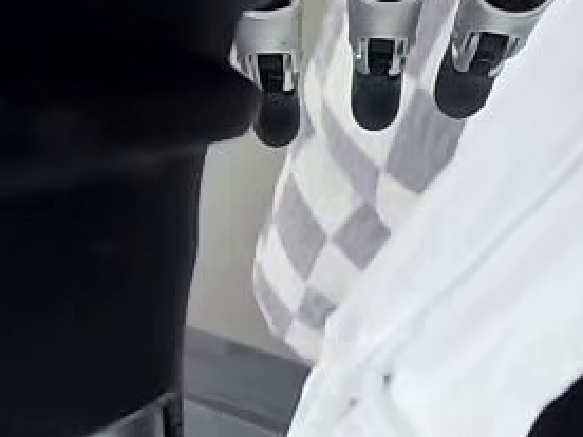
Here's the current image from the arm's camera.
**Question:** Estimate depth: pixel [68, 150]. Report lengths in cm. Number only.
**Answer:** 4.9

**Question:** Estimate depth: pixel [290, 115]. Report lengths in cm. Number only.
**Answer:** 17.5

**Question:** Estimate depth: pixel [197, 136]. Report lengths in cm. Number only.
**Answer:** 5.6

